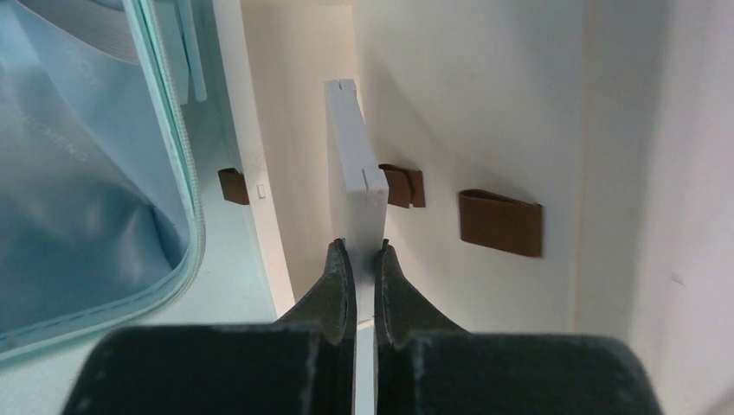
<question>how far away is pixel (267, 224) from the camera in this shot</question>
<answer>0.230 metres</answer>
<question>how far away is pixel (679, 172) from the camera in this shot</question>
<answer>0.107 metres</answer>
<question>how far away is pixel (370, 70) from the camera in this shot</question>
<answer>0.241 metres</answer>
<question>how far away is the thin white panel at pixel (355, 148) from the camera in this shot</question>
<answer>0.124 metres</answer>
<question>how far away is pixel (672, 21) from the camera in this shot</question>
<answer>0.096 metres</answer>
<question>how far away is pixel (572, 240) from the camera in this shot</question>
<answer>0.133 metres</answer>
